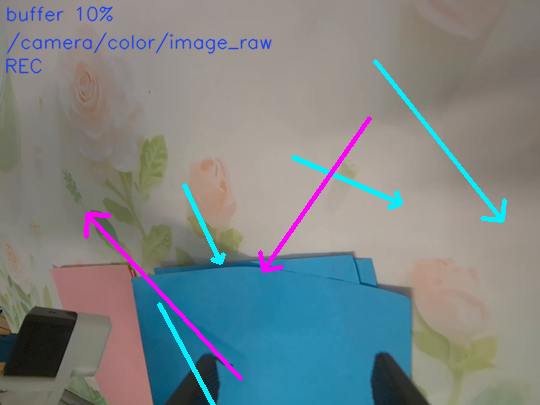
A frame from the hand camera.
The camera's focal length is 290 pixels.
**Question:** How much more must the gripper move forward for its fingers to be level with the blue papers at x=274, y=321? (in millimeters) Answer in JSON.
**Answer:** {"result_mm": 90}

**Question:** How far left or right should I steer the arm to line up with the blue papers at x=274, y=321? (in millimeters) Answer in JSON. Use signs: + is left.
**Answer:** {"left_mm": 17}

